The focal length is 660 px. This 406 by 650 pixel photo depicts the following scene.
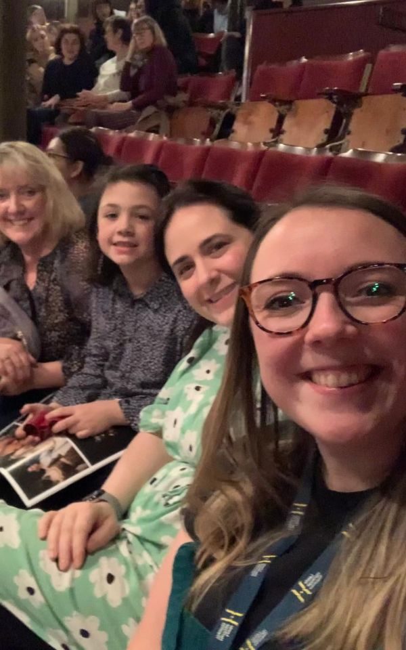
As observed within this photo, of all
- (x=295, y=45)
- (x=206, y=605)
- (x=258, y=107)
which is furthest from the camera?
(x=295, y=45)

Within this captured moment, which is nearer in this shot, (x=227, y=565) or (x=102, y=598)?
(x=227, y=565)

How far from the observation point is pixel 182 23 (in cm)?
449

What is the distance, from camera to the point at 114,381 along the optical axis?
4.31 feet

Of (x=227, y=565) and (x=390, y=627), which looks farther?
(x=227, y=565)

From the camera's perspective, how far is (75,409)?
1.25 meters

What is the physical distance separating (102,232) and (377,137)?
6.09 ft

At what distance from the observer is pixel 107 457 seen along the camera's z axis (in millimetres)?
1187

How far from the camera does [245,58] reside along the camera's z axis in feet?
15.0

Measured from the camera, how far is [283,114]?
11.2 feet

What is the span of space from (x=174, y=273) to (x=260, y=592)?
587 mm

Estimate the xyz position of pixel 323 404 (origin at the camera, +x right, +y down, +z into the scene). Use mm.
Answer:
(102, 68, 563)

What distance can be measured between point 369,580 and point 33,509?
0.67 metres

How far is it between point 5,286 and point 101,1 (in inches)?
188

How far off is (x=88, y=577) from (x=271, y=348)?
0.51m

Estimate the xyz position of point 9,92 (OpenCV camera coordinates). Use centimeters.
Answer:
(-99, -119, 339)

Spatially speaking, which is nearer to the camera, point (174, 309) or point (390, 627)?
point (390, 627)

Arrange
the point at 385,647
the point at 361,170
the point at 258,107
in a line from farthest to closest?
the point at 258,107 > the point at 361,170 > the point at 385,647

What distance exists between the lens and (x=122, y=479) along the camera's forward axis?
106 cm

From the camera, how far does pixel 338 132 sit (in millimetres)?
3176

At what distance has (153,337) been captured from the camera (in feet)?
4.09

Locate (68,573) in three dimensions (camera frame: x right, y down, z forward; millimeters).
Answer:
(-187, 343, 913)

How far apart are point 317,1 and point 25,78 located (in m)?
2.28
